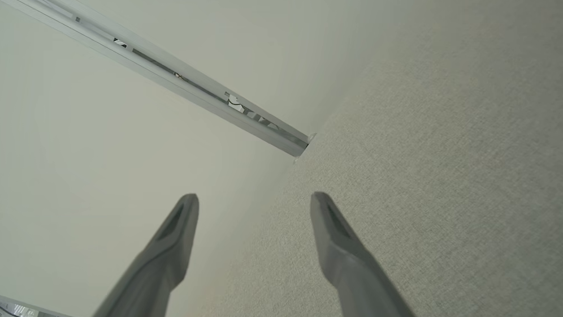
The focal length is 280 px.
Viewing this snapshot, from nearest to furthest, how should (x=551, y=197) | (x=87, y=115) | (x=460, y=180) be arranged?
(x=551, y=197) → (x=460, y=180) → (x=87, y=115)

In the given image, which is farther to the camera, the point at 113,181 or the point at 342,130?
the point at 113,181

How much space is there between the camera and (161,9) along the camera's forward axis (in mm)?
619

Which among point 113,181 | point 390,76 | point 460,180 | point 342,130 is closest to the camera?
point 460,180

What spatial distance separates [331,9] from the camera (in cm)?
66.6

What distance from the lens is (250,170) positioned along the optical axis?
31.66 inches

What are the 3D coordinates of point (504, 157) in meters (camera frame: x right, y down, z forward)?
(0.152, 0.000, 0.202)

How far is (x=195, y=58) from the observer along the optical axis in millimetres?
673

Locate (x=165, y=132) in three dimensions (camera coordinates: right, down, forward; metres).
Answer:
(-0.314, -0.071, 0.731)

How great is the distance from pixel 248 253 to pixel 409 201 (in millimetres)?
299

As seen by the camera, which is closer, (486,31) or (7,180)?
(486,31)

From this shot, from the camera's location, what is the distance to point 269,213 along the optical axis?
0.47 meters

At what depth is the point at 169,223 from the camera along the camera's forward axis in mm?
85

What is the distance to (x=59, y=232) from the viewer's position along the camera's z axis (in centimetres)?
79.7

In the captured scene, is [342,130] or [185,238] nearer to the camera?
[185,238]

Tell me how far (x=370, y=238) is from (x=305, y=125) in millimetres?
547

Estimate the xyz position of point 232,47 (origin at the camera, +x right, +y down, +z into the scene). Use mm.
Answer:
(-120, -266, 672)

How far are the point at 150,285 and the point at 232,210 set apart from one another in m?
0.81

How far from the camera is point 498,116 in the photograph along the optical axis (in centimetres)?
22.2

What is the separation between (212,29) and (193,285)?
0.83m

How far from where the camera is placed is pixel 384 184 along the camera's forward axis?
0.28 meters

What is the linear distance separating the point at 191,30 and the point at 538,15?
610 mm

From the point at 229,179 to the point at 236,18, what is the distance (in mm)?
415
